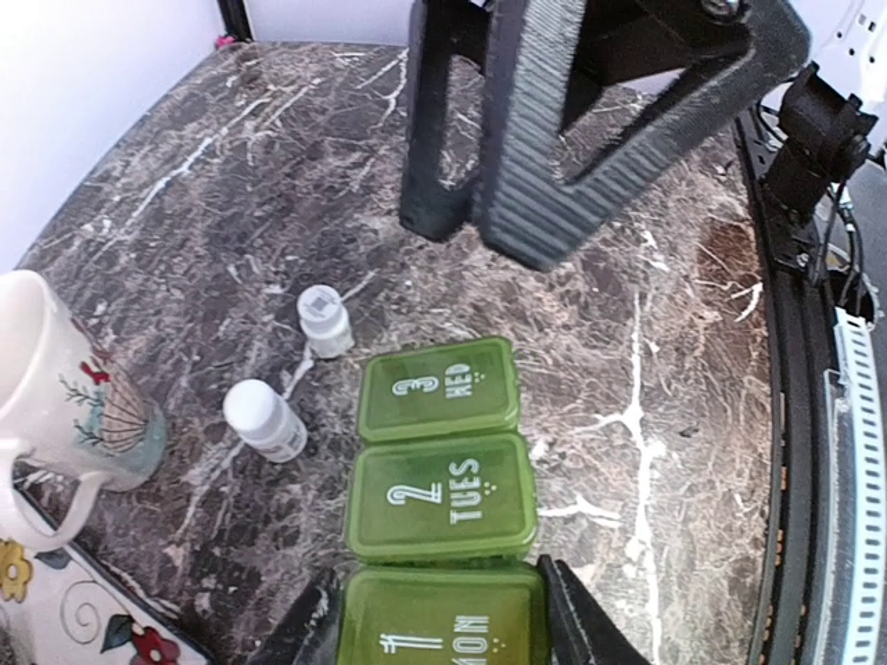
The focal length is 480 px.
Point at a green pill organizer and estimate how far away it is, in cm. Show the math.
Location: (458, 388)
Endpoints: (360, 399), (517, 382)
Size in pixels = sqrt((517 - 360)^2 + (399 - 382)^2) = 158 px
Real size: about 3.9 cm
Depth = focal length * real size / size in pixels = 480 * 3.9 / 158 = 11.8 cm
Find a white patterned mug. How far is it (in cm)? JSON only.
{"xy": [75, 419], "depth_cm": 18.8}
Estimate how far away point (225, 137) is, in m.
0.443
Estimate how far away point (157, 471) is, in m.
0.270
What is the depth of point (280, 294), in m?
0.338
